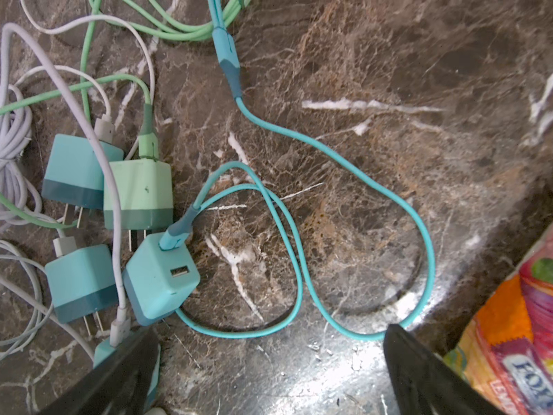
> How far forward along the approach axis does the candy bag seen at column 542, row 305 sit relative to the gripper's fingertips? [millimetres] A rough figure will do.
16 millimetres.
> how much do we shift the wrist sideways to center the fingers on the candy bag seen at column 542, row 305
a) right 132 millimetres
b) left 132 millimetres
a)
